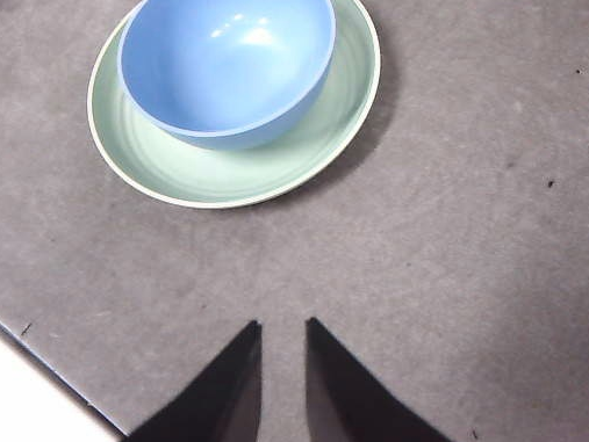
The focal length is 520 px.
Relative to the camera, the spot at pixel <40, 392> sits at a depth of 0.311 meters.
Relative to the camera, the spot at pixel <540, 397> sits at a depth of 0.272 meters.
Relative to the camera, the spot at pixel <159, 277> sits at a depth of 0.329 meters.
